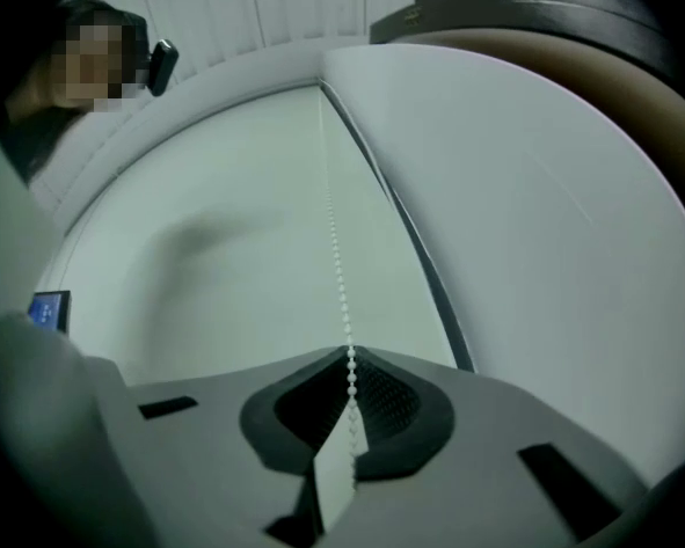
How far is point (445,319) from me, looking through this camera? 21.6 centimetres
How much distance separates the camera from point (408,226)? 27.5 centimetres
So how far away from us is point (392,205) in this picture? 29.4 centimetres
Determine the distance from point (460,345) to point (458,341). 0.7 centimetres
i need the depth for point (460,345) 20.0 centimetres
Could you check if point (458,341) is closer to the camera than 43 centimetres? yes
